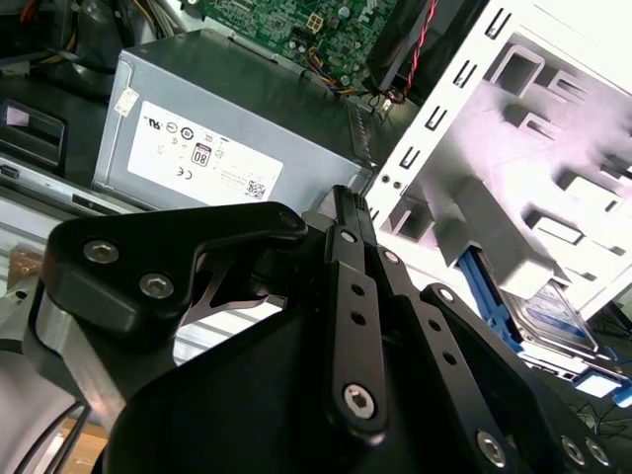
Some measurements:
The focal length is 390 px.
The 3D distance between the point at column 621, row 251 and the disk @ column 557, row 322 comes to 177 mm.
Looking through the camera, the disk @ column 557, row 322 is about 317 mm away.
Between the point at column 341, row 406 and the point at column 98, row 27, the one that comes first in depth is the point at column 341, row 406.
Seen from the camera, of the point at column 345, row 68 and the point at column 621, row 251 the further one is the point at column 621, row 251.
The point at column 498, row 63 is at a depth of 290 mm.
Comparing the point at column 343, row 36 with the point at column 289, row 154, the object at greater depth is the point at column 343, row 36.
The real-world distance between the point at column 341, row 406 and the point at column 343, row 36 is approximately 302 mm.
